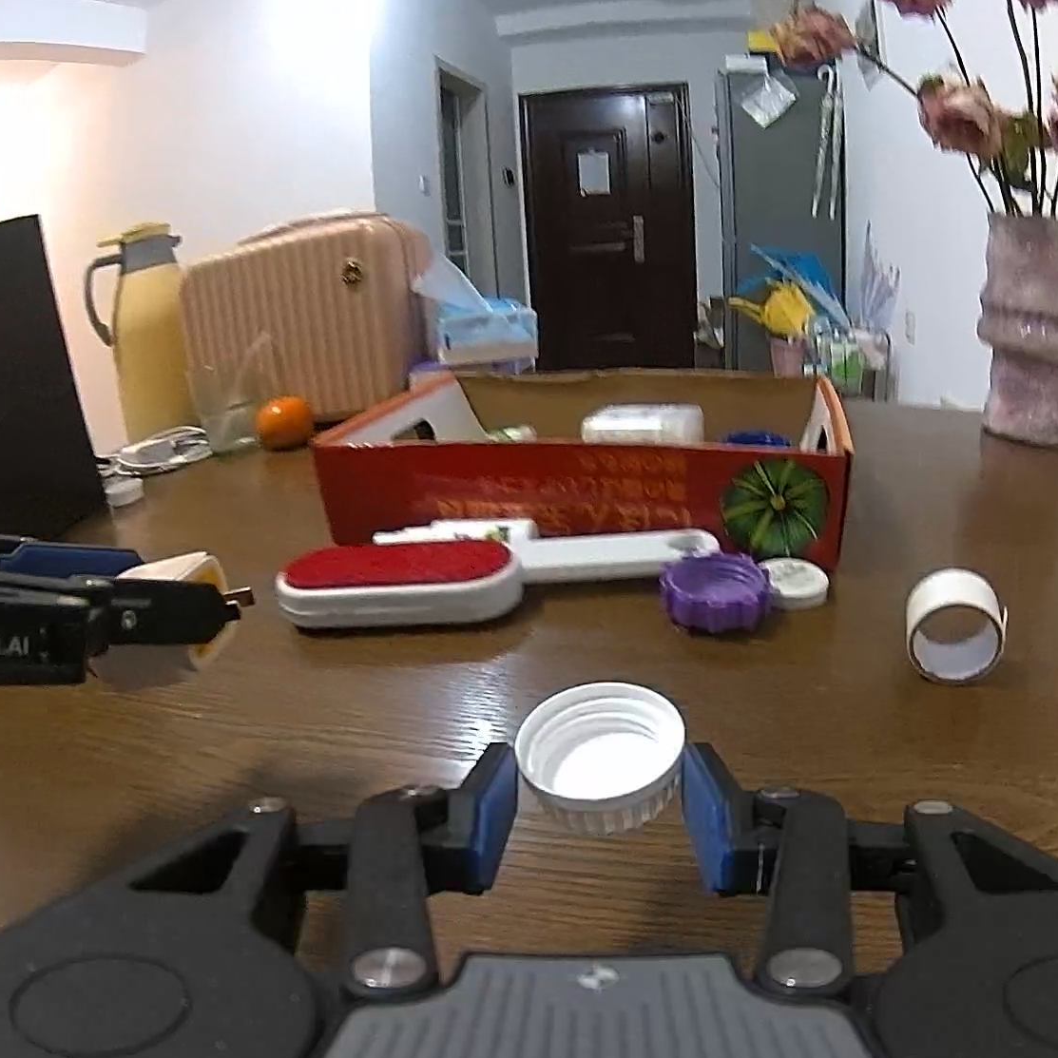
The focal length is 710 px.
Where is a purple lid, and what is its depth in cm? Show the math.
Pixel: (714, 591)
Opposite edges: (661, 598), (771, 587)
Size in the image = √((771 − 661)² + (598 − 587)²) = 111 px
Physical size ≈ 5.2 cm
Distance = focal length × physical size ÷ size in the image = 710 × 5.2 ÷ 111 = 33.3 cm
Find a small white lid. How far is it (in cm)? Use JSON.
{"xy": [797, 583], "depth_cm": 35.1}
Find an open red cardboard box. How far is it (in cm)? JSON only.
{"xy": [579, 497], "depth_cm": 39.1}
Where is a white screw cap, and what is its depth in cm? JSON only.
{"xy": [602, 768], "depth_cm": 14.1}
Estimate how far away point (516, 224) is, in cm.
433.2
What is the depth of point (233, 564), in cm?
43.5
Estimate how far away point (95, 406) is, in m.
3.04
